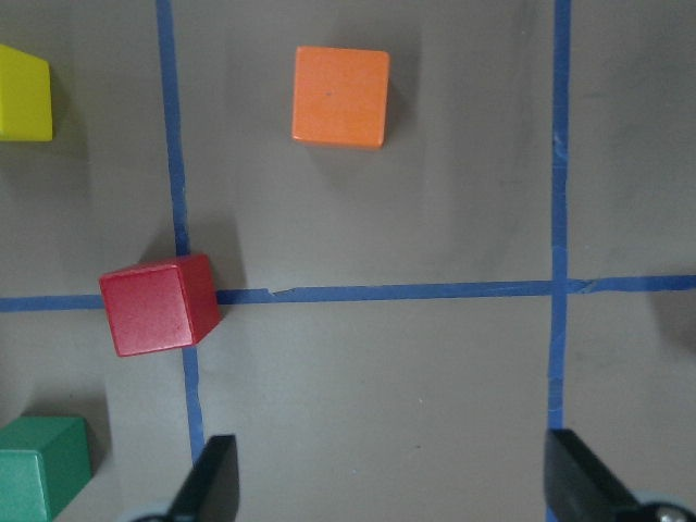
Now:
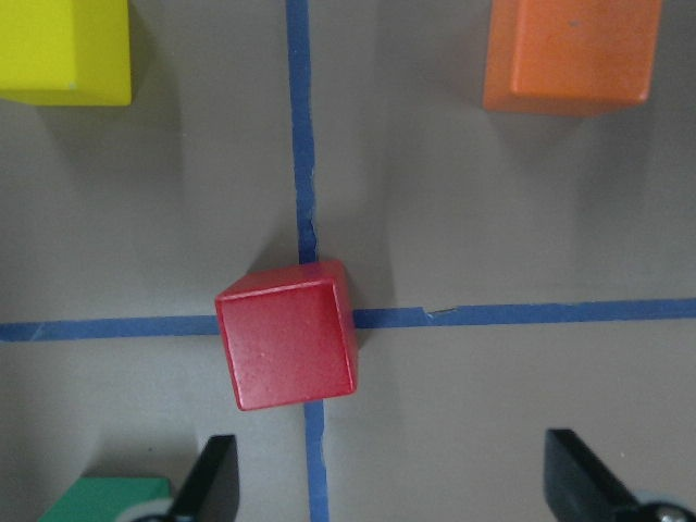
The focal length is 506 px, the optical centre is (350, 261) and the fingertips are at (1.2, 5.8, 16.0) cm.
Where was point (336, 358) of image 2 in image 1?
[182, 319]
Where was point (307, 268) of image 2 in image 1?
[176, 258]
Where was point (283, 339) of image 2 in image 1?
[146, 306]
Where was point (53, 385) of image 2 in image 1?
out of view
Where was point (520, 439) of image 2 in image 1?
[342, 388]
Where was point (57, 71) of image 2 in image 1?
out of view
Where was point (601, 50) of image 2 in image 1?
[349, 111]
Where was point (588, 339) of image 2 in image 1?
[389, 313]
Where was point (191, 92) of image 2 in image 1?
[95, 132]
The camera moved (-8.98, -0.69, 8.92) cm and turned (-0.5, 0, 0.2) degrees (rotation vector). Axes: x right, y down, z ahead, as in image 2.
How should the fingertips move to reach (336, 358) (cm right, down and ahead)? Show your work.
Match in image 1: (182, 319)
Lens distortion: small
Without the rotation = (182, 319) rotated by (0.5, 0, -0.2) degrees = (182, 315)
Parallax in x = 182 - 336 = -154 px
Pixels from centre = 182 - 350 = -168 px
Depth = (focal length · move right - pixels from centre · move ahead) / parallax = (506 · (-8.98) - (-168) · 8.92) / (-154) = (-4543.88 - (-1498.56)) / (-154) = -3045.32 / (-154) = 19.8 cm
Right of the camera = (x - centre x) · depth / focal length = (336 - 350) · 19.8 / 506 = -0.5 cm
Down from the camera = (y - centre y) · depth / focal length = (358 - 261) · 19.8 / 506 = 3.8 cm
From the fingertips = (right, down, depth) - fingertips = (-0.5, 3.8, 19.8) - (1.2, 5.8, 16.0) = (-1.7, -2.0, 3.8) cm
Between the fingers? no
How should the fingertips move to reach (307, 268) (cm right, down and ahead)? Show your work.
Match in image 1: (176, 258)
Lens distortion: small
Without the rotation = (176, 258) rotated by (0.5, 0, -0.2) degrees = (176, 254)
Parallax in x = 176 - 307 = -131 px
Pixels from centre = 176 - 350 = -174 px
Depth = (focal length · move right - pixels from centre · move ahead) / parallax = (506 · (-8.98) - (-174) · 8.92) / (-131) = (-4543.88 - (-1552.08)) / (-131) = -2991.8 / (-131) = 22.8 cm
Right of the camera = (x - centre x) · depth / focal length = (307 - 350) · 22.8 / 506 = -1.9 cm
Down from the camera = (y - centre y) · depth / focal length = (268 - 261) · 22.8 / 506 = 0.3 cm
From the fingertips = (right, down, depth) - fingertips = (-1.9, 0.3, 22.8) - (1.2, 5.8, 16.0) = (-3.1, -5.5, 6.8) cm
Between the fingers? no
